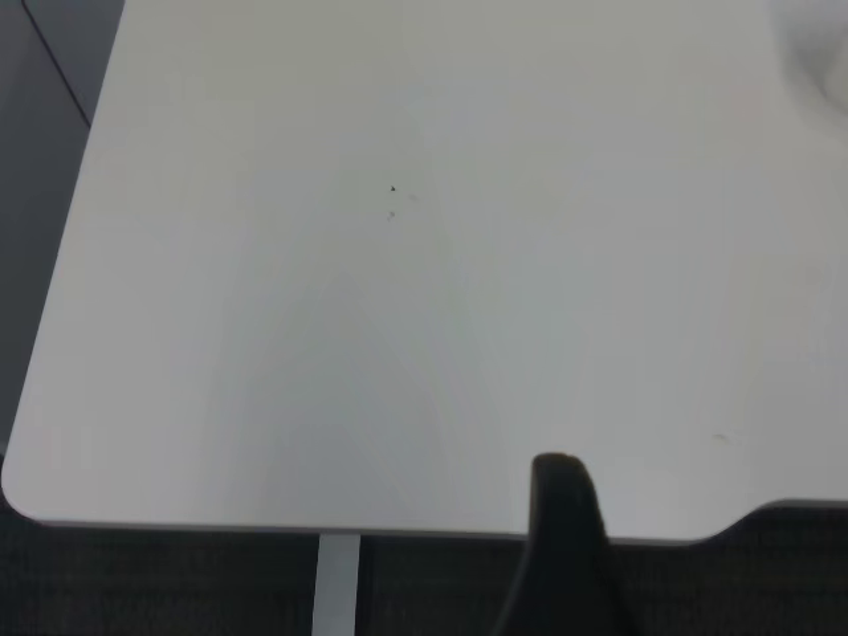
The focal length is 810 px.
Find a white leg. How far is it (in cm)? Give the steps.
Pixel: (334, 610)
Edges: (315, 584), (356, 586)
Apparent size = √((356 − 315)² + (586 − 584)²) = 41 px
Actual size ≈ 6.2 cm
Distance = focal length × actual size ÷ apparent size = 810 × 6.2 ÷ 41 = 122.5 cm
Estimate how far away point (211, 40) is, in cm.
61.7
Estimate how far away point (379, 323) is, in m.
0.508
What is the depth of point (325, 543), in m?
1.261
